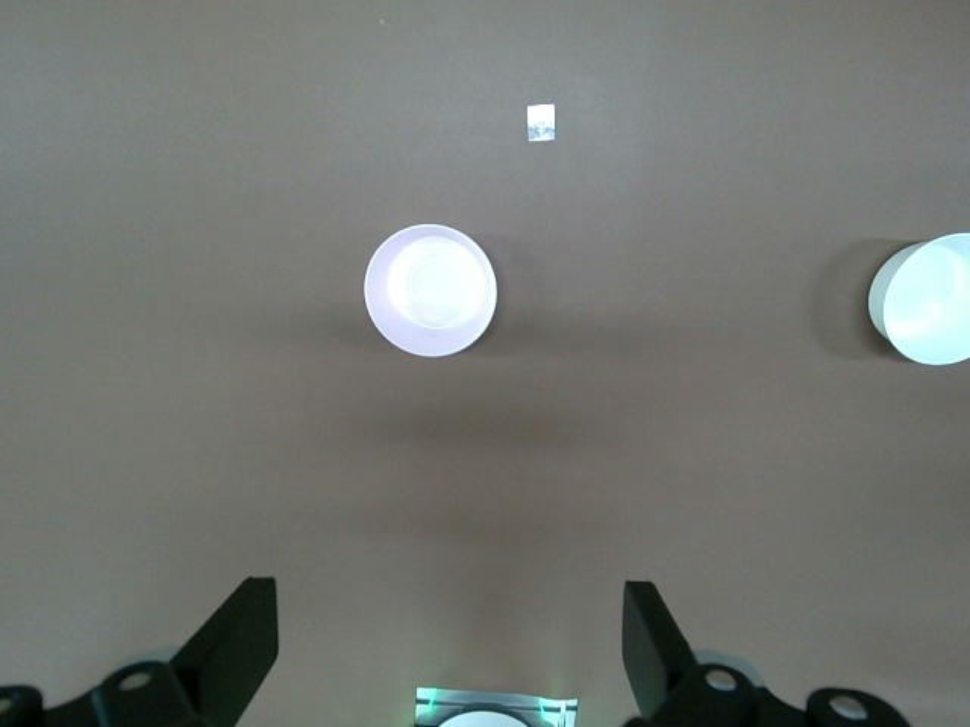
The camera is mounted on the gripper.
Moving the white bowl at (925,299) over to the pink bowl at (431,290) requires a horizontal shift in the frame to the left.
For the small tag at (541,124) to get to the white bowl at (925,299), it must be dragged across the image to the right.
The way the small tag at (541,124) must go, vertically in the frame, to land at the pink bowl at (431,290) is down.
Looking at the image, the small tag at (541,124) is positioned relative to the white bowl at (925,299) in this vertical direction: up.
